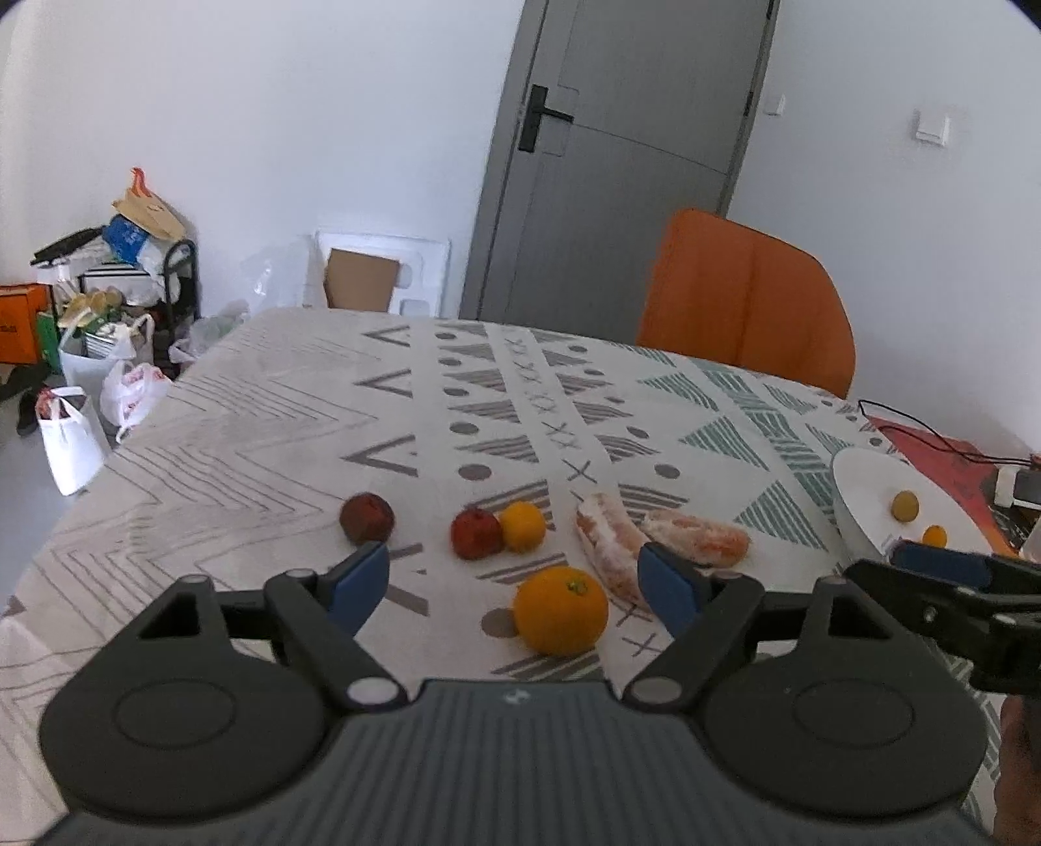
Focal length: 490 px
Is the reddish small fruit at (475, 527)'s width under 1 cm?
no
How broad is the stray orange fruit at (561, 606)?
3.7 cm
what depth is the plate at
32.8 cm
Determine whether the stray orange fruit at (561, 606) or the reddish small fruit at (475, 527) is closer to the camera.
the stray orange fruit
